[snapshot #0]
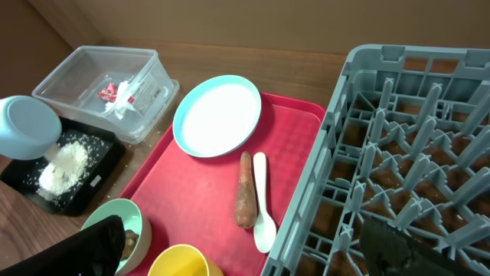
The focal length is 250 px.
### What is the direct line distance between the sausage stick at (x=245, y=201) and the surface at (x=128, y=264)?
19.5cm

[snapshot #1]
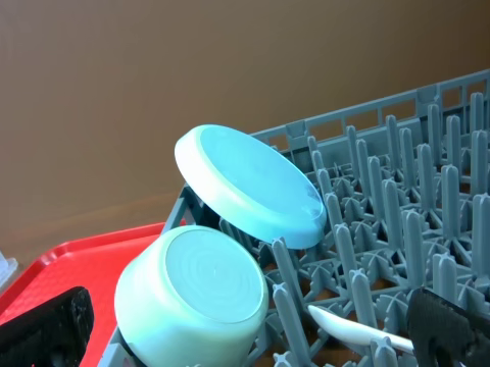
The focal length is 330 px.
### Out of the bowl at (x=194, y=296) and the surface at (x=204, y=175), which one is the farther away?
the surface at (x=204, y=175)

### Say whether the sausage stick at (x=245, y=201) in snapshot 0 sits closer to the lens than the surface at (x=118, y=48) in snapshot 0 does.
yes

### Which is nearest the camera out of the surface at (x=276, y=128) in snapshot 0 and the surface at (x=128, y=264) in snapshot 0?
the surface at (x=128, y=264) in snapshot 0

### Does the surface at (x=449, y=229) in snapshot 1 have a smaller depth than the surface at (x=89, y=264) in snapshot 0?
no

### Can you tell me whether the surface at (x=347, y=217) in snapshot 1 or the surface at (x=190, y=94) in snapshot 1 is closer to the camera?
the surface at (x=347, y=217) in snapshot 1

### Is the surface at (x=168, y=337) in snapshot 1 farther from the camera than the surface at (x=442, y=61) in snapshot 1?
no

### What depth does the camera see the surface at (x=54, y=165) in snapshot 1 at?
67.1cm

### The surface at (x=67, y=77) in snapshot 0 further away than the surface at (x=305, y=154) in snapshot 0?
yes

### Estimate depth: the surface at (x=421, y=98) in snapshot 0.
37.9cm

